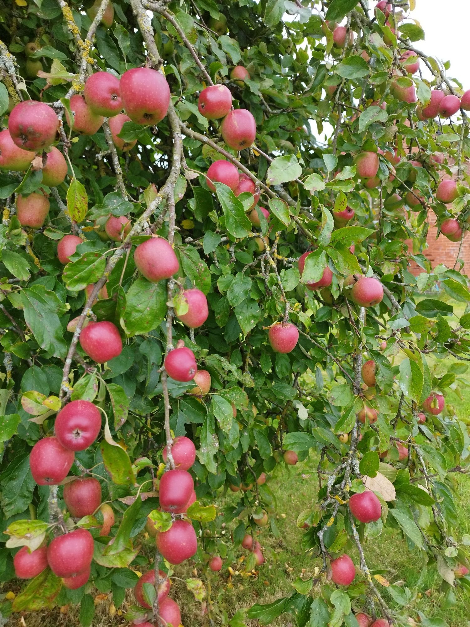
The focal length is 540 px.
[INFO] depth reading for the ripe red apple at pixel (144, 95): 643 millimetres.
[INFO] depth reading for the green leaf at pixel (144, 307): 597 millimetres.
[INFO] depth reading for the surface at (225, 412): 814 millimetres.
[INFO] depth reading for the surface at (141, 106): 648 millimetres.
[INFO] depth reading for the surface at (62, 456): 561 millimetres.
[INFO] depth reading for the surface at (146, 79): 641 millimetres.
